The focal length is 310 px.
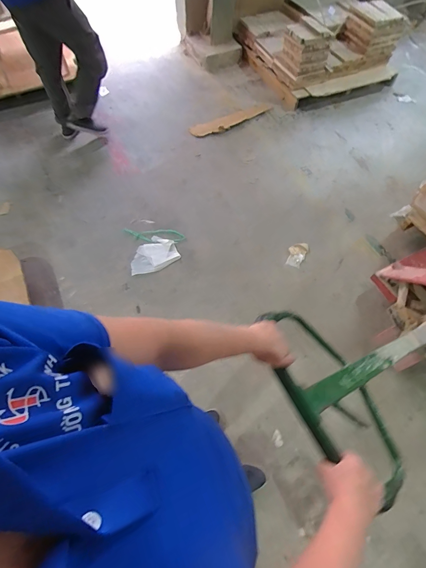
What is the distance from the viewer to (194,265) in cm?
164.1

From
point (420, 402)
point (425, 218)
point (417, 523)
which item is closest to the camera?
point (417, 523)

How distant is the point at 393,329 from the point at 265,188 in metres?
1.120

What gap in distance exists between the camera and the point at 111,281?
152.0 cm

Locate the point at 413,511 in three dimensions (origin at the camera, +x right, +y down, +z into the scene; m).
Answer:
(0.742, 0.842, 1.139)

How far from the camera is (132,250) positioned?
1.643m

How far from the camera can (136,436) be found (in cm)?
22.9

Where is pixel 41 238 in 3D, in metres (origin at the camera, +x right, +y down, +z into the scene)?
(-0.906, -0.240, 1.623)

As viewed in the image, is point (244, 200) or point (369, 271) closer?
point (369, 271)

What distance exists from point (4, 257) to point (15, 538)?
1.471 metres

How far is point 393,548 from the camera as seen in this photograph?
1096 mm

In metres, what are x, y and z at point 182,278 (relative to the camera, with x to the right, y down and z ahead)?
(-0.162, -0.031, 1.611)

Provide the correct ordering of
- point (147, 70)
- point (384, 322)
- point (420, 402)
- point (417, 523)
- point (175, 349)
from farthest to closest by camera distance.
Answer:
point (147, 70) → point (384, 322) → point (420, 402) → point (417, 523) → point (175, 349)

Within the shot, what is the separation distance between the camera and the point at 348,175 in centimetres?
200.6

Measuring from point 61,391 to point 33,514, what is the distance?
7.5 cm

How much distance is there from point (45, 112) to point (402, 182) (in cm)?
226.7

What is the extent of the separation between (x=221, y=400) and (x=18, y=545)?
1.251 m

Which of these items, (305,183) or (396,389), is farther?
(305,183)

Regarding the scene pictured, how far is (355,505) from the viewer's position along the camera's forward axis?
1.404 ft

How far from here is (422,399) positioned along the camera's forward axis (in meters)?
1.355

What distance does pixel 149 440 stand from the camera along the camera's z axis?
23.7 cm

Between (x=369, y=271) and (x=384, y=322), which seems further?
(x=369, y=271)

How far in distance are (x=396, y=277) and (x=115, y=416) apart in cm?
156.3
